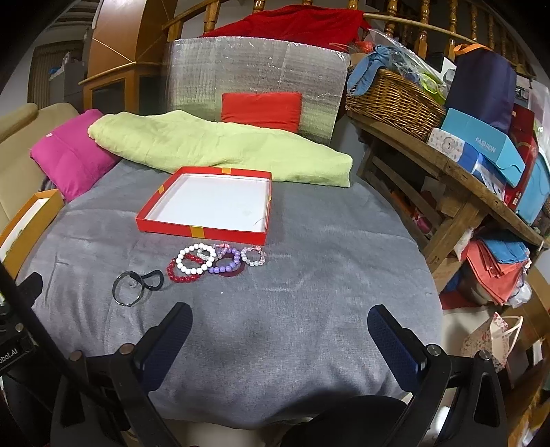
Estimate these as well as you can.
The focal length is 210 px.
Under 8 inches from the camera, the point at (259,302)? (yes/no)
Answer: no
What's the range from the camera to the point at (356,258)? Use inches. Number only.
Answer: 16
what depth is the point at (270,361) at
Use inches. Number only.
Answer: 9
Compared with the point at (316,150), is the point at (269,211) closer to the camera? (yes/no)
Answer: yes
Would you say the point at (413,158) sits under 10 inches away from the camera? (yes/no)
Answer: no
What's the camera's distance to the point at (432,162)? Use inches. Number only.
Answer: 16
Roughly how far is the point at (269,211) from the point at (432,162) in the actual scene? Use inches. Number only.
Answer: 17
Estimate the true distance between the point at (270,361) and the point at (316,150). Use inches. Number only.
Answer: 23
